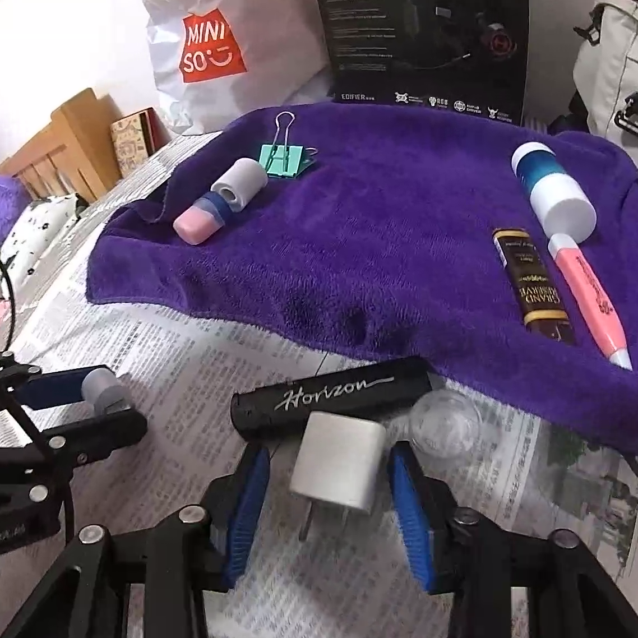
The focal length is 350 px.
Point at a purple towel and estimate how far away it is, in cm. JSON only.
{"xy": [379, 250], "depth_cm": 17.8}
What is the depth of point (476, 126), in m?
0.201
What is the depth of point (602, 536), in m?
0.092
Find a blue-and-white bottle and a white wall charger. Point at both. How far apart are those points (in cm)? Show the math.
Blue-and-white bottle: pixel (553, 191), depth ~ 14.5 cm
White wall charger: pixel (340, 466), depth ~ 10.7 cm
Offset in the image plane ~ 17.6 cm
Depth offset = 14.5 - 10.7 = 3.8 cm
Distance = sqrt(offset in the image plane**2 + depth offset**2) = sqrt(17.6**2 + 3.8**2) = 18.0 cm
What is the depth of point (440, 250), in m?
0.172
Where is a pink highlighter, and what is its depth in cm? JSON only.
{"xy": [589, 300], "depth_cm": 13.0}
